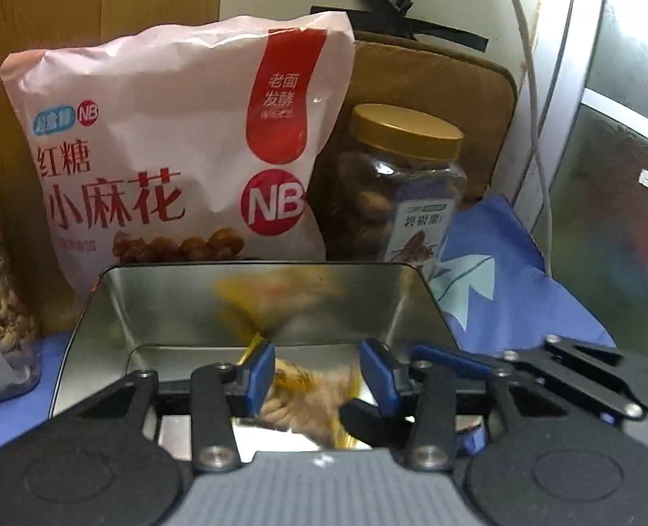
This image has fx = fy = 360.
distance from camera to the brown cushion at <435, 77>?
About 31.4 cm.
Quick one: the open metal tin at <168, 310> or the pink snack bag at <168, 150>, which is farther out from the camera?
The open metal tin lies farther out.
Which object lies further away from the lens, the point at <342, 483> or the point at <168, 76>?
the point at <168, 76>
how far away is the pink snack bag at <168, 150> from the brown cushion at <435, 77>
26.6 cm or so.
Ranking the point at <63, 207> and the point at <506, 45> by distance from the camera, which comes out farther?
The point at <506, 45> is farther.
